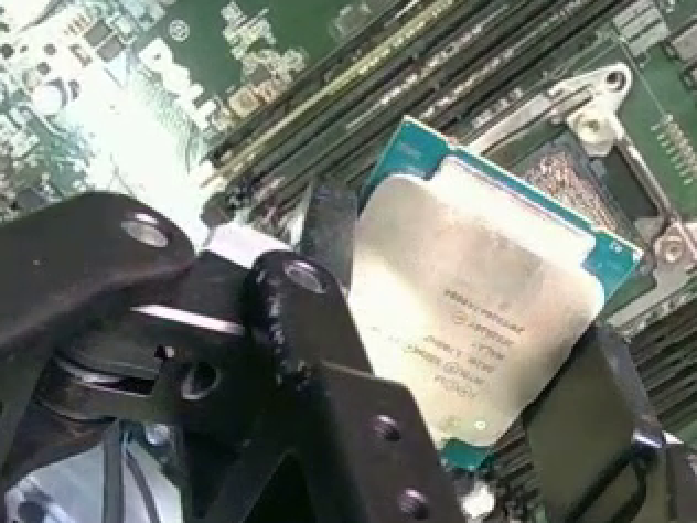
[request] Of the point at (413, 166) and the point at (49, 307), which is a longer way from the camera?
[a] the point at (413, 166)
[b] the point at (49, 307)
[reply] a
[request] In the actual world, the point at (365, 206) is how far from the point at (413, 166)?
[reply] 1.0 cm
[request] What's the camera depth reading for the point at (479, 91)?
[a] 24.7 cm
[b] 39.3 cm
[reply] a
